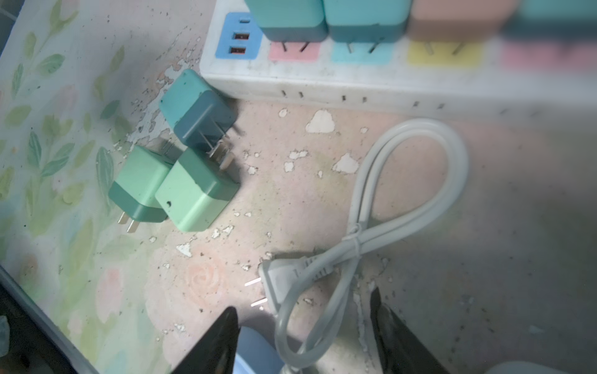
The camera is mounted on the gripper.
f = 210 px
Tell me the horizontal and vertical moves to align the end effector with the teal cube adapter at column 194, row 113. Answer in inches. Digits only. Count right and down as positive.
(-3.1, -2.7)
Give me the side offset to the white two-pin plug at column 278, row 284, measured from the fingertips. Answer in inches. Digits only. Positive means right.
-0.6
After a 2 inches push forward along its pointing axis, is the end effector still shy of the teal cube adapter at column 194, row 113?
Yes.
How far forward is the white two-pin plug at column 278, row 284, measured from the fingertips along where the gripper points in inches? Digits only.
1.2
